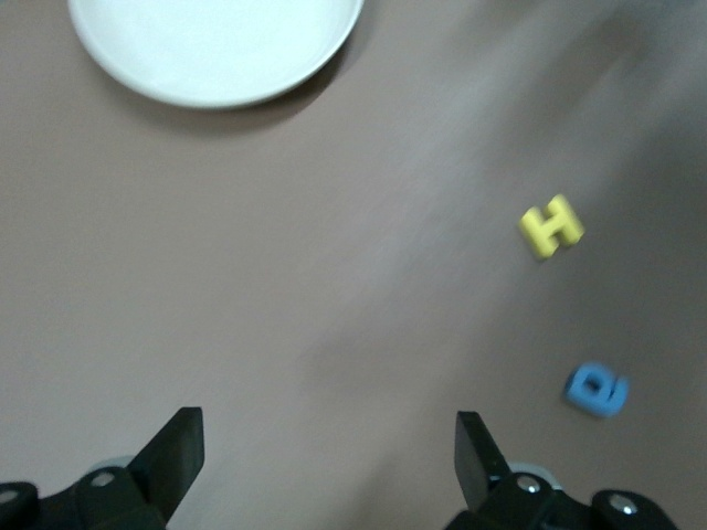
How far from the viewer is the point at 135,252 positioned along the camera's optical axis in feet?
0.90

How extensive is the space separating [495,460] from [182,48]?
1.065 feet

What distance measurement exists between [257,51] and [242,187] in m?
0.10

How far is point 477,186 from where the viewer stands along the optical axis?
29.0 centimetres

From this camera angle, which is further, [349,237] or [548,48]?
[548,48]

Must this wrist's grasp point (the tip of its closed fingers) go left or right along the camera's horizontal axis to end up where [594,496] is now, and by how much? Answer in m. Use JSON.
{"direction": "right", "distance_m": 0.066}

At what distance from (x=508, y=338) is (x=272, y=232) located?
0.545ft

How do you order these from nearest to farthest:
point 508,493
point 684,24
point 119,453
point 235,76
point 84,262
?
point 508,493 < point 119,453 < point 84,262 < point 235,76 < point 684,24

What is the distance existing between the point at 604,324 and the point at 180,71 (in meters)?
0.33

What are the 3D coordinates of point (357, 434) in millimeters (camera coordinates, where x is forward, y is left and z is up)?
(256, 0, -99)

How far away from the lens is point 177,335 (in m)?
0.27

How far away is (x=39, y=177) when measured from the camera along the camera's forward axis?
28.4cm

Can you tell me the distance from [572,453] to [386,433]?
4.48 inches

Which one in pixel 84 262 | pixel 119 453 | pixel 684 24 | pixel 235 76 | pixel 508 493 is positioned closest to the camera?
pixel 508 493

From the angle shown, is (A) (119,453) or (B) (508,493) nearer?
(B) (508,493)

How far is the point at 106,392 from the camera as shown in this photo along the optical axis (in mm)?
258

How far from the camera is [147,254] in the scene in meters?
0.28

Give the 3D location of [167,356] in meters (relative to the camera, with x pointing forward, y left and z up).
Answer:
(0.263, 0.117, -0.053)

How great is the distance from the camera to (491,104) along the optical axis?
11.93 inches

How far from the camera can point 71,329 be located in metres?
0.27

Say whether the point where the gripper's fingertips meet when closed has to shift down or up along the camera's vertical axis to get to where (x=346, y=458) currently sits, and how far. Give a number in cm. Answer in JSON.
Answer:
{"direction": "down", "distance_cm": 5.0}

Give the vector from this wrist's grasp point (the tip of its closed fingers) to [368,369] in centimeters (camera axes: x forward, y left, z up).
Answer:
(10.0, -1.7, 0.1)

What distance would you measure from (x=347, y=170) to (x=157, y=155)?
12.9 cm

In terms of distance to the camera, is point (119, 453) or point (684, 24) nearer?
point (119, 453)

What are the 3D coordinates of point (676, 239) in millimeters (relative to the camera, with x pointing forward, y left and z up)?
(286, -215, 21)

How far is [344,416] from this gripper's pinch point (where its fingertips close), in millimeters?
98

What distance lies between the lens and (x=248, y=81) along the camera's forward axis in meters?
0.30
